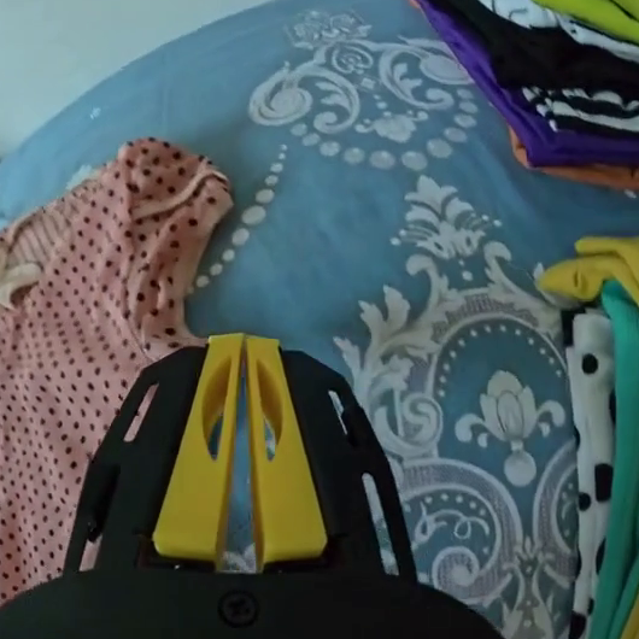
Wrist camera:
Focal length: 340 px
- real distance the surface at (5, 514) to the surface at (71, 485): 0.152 meters
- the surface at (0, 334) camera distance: 0.353 meters
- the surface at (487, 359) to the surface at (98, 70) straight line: 0.915 meters
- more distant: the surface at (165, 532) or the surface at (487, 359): the surface at (487, 359)
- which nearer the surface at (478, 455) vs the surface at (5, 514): the surface at (478, 455)
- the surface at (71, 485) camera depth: 0.245 meters
